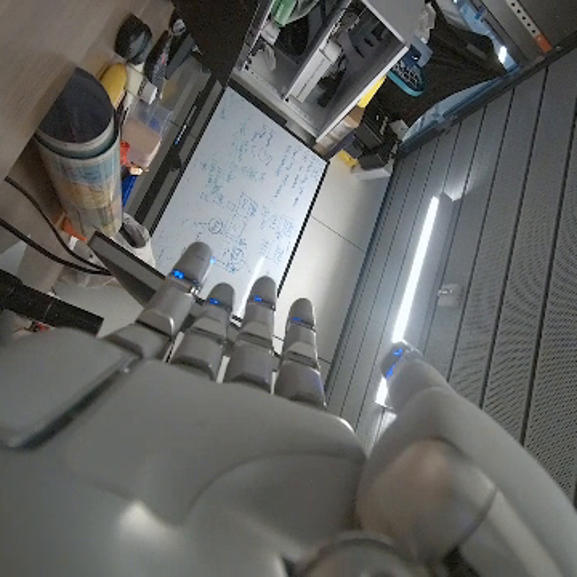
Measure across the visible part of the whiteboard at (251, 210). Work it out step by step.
True span ~ 71.7 cm
Edges: (183, 176), (299, 234)
Apparent span = sqrt((299 - 183)**2 + (234 - 176)**2) = 130 px
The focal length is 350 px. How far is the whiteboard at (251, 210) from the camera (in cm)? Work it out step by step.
Distance = focal length * true span / apparent span = 350 * 71.7 / 130 = 193.0 cm
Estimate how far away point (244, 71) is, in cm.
215.2
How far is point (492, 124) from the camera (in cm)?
217.3
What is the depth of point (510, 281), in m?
1.622
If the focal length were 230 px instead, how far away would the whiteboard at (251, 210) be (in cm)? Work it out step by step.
Distance = focal length * true span / apparent span = 230 * 71.7 / 130 = 126.9 cm
